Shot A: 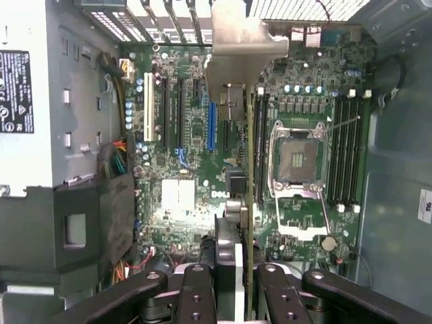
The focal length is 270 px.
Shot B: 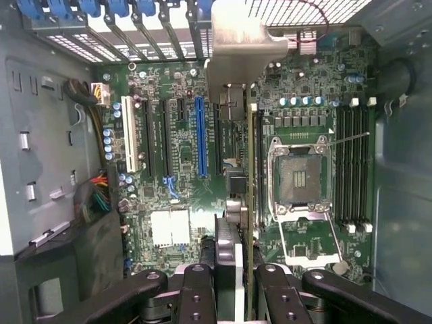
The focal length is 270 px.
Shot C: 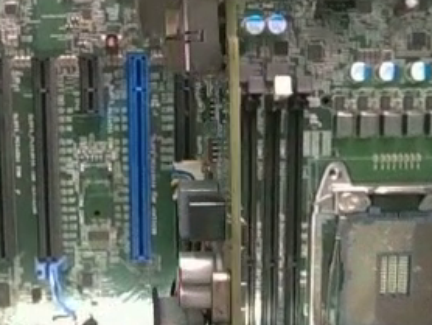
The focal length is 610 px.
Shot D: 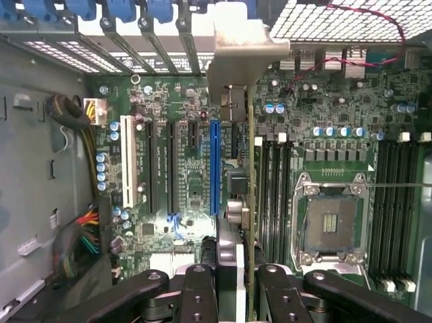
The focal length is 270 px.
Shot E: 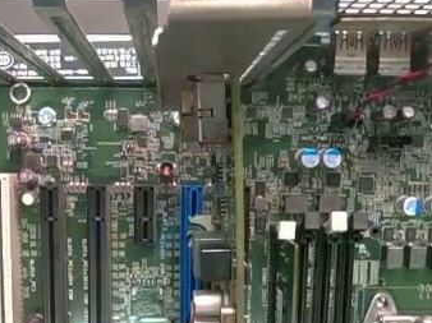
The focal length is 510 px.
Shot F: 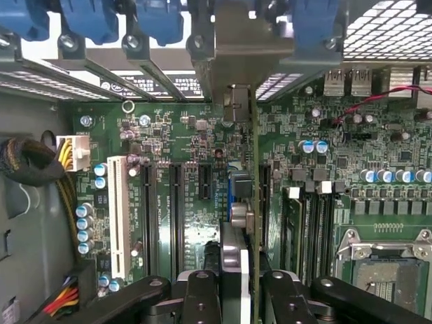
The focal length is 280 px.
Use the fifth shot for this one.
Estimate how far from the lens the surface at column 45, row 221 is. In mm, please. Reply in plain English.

Looks like 213 millimetres.

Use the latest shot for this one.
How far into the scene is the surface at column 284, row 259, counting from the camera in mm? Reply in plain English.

The surface at column 284, row 259 sits about 203 millimetres away.

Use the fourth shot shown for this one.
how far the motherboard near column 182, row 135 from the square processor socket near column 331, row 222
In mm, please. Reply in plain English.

Looks like 171 millimetres.

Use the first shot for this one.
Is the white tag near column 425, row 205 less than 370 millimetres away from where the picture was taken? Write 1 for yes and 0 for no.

1

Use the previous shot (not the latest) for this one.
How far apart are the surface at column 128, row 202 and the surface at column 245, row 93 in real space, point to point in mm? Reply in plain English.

It comes to 70 millimetres.

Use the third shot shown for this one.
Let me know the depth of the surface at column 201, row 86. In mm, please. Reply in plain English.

It's roughly 269 millimetres from the lens.

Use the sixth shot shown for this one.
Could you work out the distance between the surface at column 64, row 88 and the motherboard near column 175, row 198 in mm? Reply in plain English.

~99 millimetres

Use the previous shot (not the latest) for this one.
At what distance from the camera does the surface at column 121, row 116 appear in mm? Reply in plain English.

About 219 millimetres from the camera.

